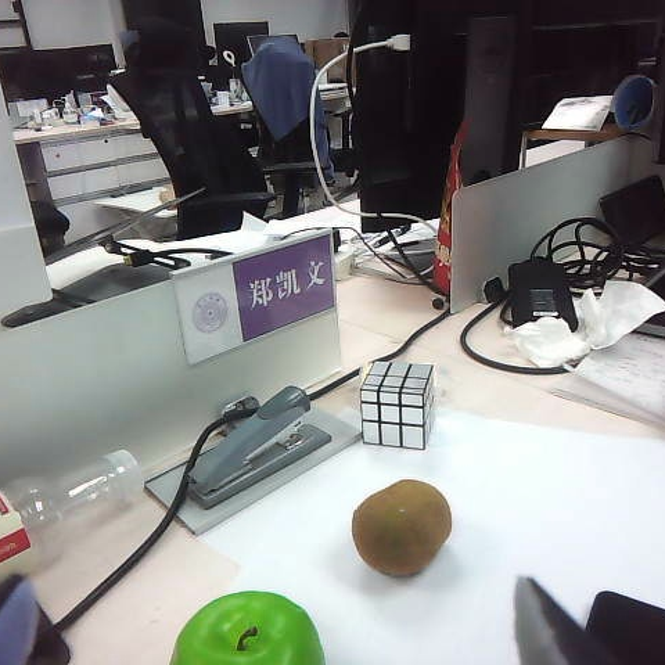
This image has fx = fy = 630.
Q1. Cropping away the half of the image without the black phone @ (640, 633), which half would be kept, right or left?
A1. right

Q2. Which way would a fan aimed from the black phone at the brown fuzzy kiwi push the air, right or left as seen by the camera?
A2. left

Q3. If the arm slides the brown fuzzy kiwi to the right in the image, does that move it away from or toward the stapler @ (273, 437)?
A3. away from

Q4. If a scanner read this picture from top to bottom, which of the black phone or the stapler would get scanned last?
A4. the black phone

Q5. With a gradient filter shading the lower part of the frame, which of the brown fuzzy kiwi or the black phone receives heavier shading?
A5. the black phone

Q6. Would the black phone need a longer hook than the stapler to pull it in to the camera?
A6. no

